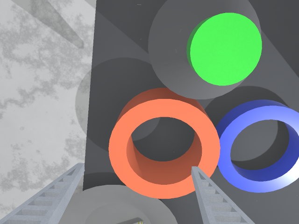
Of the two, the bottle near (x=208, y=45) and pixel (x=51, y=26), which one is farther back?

pixel (x=51, y=26)

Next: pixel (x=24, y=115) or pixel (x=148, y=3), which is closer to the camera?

pixel (x=148, y=3)

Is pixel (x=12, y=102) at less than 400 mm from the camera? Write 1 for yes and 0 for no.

1

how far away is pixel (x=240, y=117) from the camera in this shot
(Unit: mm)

252 mm

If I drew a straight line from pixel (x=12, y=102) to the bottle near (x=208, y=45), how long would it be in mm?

257 mm

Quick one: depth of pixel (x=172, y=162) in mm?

290 mm

